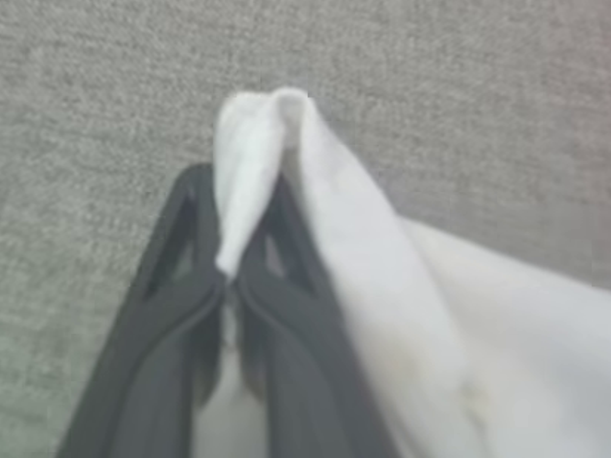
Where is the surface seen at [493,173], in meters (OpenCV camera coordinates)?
(0.029, -0.009, 0.114)

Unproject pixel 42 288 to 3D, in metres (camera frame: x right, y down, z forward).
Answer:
(-0.035, 0.008, 0.095)

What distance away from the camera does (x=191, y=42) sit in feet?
0.38

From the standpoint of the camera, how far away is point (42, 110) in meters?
0.11

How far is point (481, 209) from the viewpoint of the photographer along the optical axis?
0.363 ft

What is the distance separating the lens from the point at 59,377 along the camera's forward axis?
0.09 metres

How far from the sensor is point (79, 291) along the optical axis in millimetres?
96

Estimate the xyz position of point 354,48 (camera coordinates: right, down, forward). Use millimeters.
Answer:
(8, -31, 120)

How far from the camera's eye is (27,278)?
0.10m

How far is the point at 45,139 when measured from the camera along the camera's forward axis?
0.10m

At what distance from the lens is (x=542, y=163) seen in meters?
0.12

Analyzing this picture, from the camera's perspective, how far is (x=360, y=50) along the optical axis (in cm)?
12.0
